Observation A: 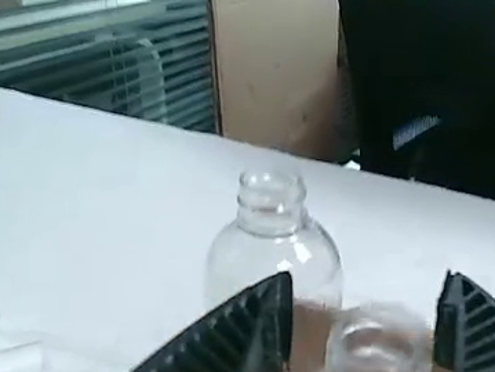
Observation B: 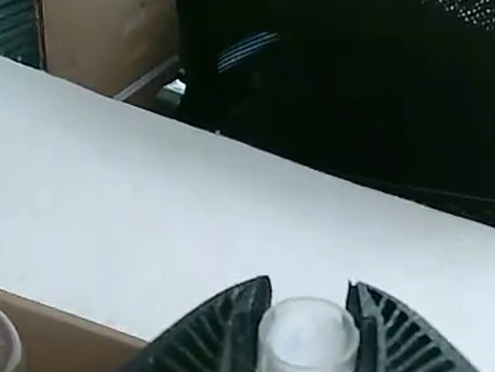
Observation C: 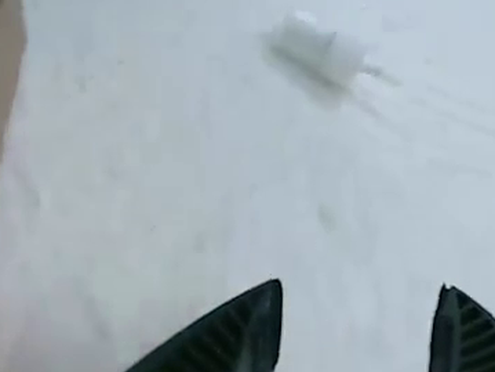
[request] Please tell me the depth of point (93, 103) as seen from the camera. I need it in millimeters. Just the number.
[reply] 258
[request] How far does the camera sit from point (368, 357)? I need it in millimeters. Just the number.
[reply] 214
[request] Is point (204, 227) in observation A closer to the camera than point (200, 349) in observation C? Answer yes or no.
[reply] No.
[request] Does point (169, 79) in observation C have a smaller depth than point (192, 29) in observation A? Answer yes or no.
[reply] Yes.
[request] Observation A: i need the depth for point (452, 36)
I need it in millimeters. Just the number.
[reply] 469
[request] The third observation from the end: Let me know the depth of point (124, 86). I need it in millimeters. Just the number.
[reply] 1107
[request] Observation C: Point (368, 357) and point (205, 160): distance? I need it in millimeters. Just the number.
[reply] 98
